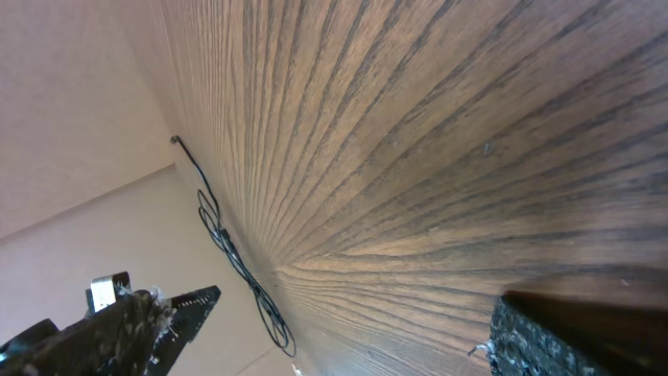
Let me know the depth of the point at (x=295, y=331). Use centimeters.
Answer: 48.7 centimeters
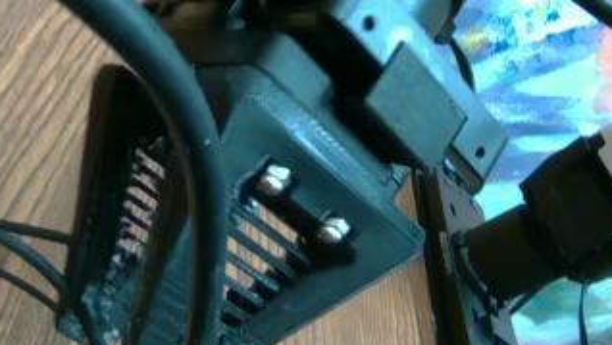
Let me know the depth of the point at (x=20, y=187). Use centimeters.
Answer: 27.8 centimeters
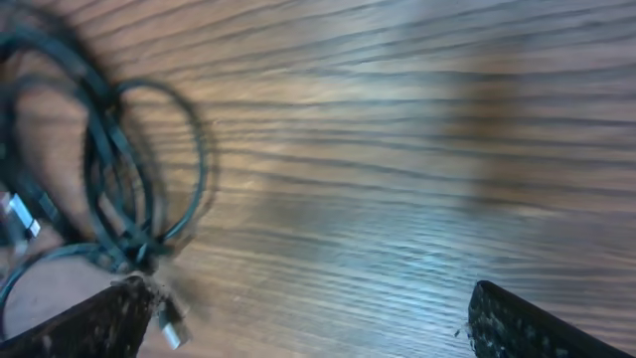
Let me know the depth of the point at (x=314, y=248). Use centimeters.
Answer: 14.9 centimeters
